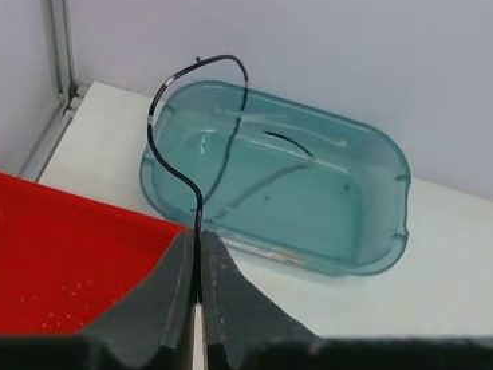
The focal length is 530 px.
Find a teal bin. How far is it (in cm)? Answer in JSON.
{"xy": [303, 185], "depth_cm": 81.2}
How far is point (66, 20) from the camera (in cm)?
77.3
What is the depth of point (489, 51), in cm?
63.5
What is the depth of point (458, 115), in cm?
72.7
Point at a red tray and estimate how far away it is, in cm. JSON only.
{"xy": [30, 259], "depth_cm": 68.4}
